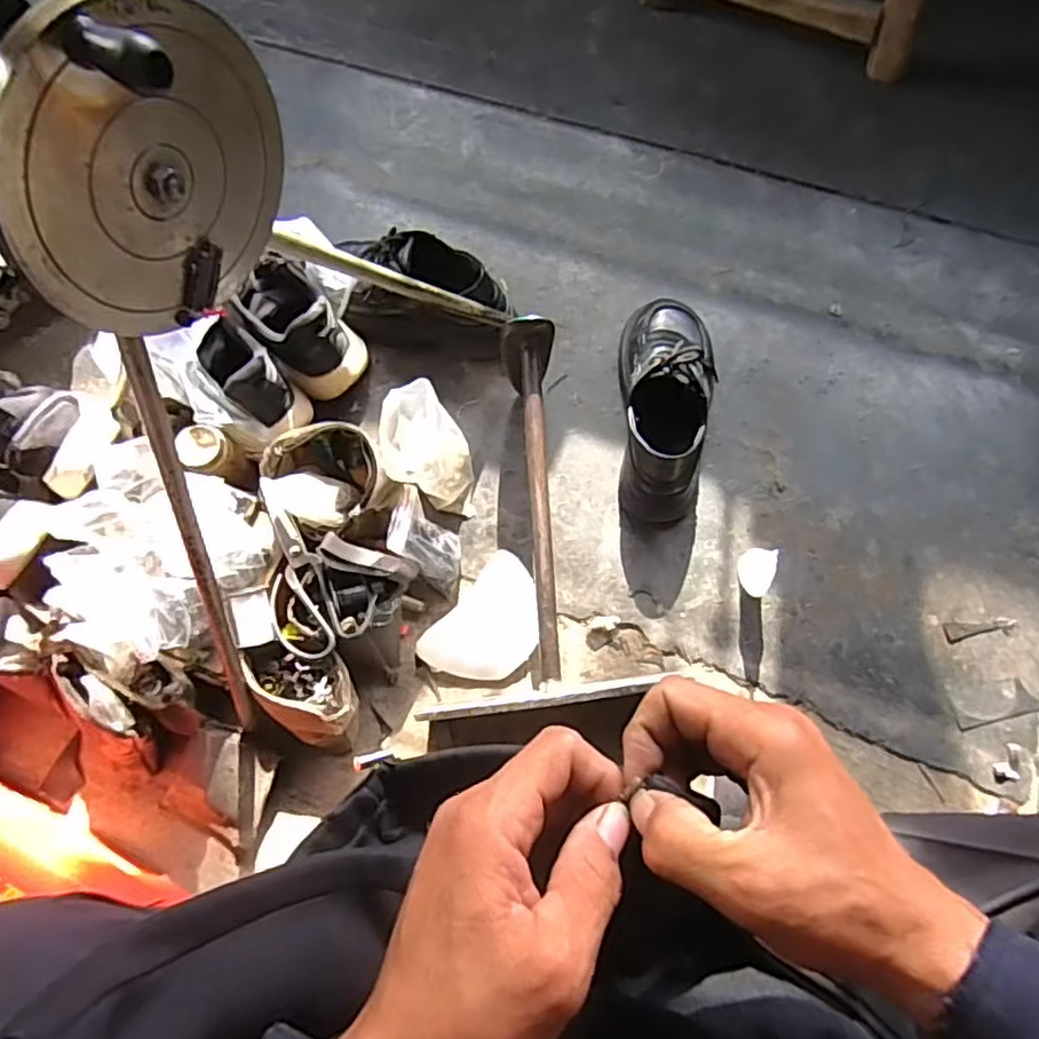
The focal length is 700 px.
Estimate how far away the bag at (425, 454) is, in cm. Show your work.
Opposite edges: (387, 394), (464, 514)
Actual span across the line of sight ~ 15.4 cm
Span in the image = sqrt((464 - 387)**2 + (514 - 394)**2) = 143 px
Distance = focal length * actual span / span in the image = 700 * 15.4 / 143 = 75.4 cm
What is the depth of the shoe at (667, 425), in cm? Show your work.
Opposite edges: (667, 298), (667, 526)
Actual span across the line of sight ~ 24.5 cm
Span in the image = 526 - 298 = 228 px
Distance = focal length * actual span / span in the image = 700 * 24.5 / 228 = 75.2 cm
